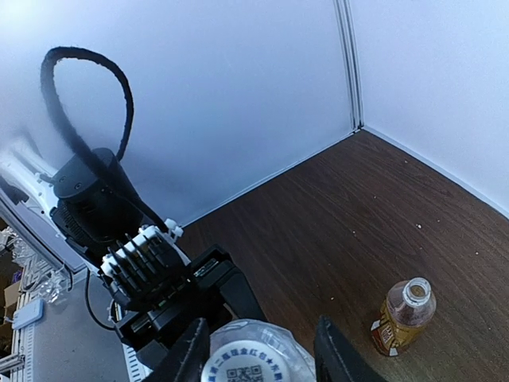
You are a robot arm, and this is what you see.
[request] After rotating the image a quarter turn to the left, would the cap at (250, 362) sit below or above the amber bottle at (405, 317)?
[reply] Below
[request] Which is horizontally closer to the right edge of the image, the amber bottle at (405, 317) or the cap at (250, 362)?
[reply] The amber bottle
